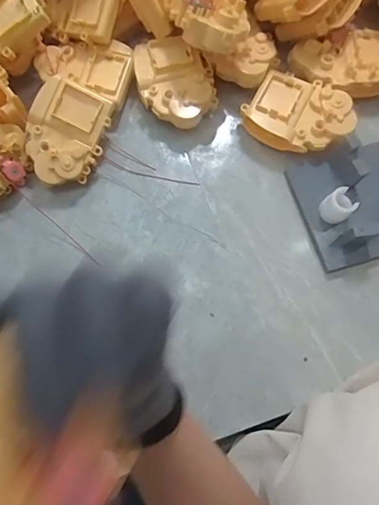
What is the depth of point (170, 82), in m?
0.409
